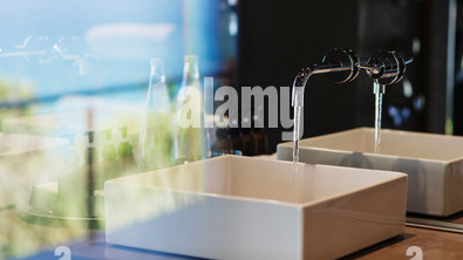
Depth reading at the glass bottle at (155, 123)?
2.49 m.
